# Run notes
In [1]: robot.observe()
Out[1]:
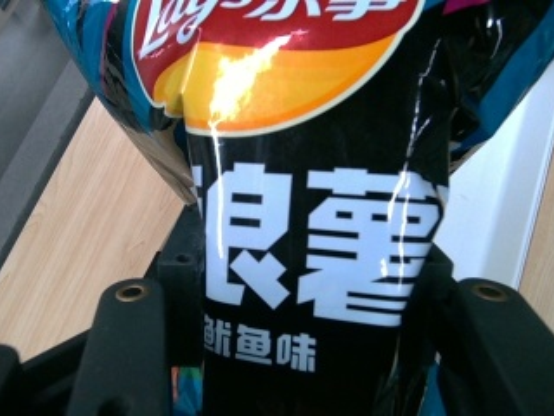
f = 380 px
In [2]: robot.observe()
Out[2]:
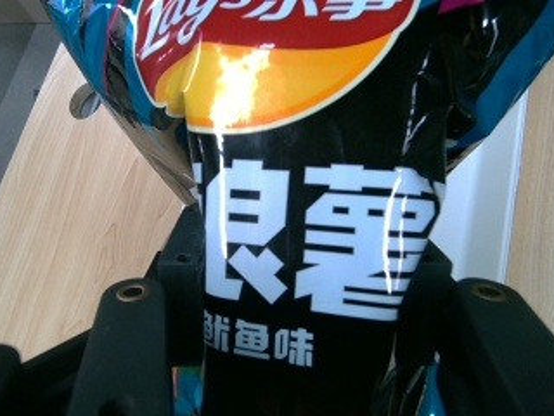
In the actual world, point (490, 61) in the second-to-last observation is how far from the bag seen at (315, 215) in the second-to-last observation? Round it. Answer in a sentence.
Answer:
A straight line from point (490, 61) in the second-to-last observation to the bag seen at (315, 215) in the second-to-last observation would be 0.04 metres long.
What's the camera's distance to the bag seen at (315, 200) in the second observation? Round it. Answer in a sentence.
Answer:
The distance between the lens and the bag seen at (315, 200) in the second observation is 0.07 metres.
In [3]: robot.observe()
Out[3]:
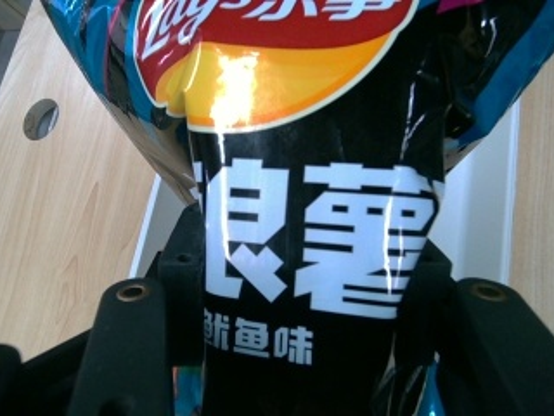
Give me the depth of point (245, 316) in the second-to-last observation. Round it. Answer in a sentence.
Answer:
From the lens, point (245, 316) in the second-to-last observation is about 0.07 metres away.
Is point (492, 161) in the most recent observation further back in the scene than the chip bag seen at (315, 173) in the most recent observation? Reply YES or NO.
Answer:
YES
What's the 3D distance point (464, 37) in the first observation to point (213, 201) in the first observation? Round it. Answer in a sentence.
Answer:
Taking depth into account, point (464, 37) in the first observation and point (213, 201) in the first observation are 0.05 metres apart.
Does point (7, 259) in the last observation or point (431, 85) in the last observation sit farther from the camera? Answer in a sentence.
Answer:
For point (7, 259) in the last observation versus point (431, 85) in the last observation, the deeper object is point (7, 259) in the last observation.
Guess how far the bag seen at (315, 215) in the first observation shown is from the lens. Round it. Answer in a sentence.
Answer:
Relative to the camera, the bag seen at (315, 215) in the first observation shown sits at a depth of 0.07 metres.
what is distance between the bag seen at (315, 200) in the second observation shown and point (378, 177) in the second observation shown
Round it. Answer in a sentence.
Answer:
The real-world distance between the bag seen at (315, 200) in the second observation shown and point (378, 177) in the second observation shown is approximately 0.01 metres.
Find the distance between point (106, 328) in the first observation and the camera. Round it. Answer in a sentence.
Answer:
Point (106, 328) in the first observation is at a depth of 0.06 metres.
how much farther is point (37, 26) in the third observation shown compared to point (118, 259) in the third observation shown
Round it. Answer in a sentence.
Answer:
Along the depth axis, point (37, 26) in the third observation shown lies beyond point (118, 259) in the third observation shown by 0.11 metres.
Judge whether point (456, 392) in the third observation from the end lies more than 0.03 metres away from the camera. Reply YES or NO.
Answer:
YES
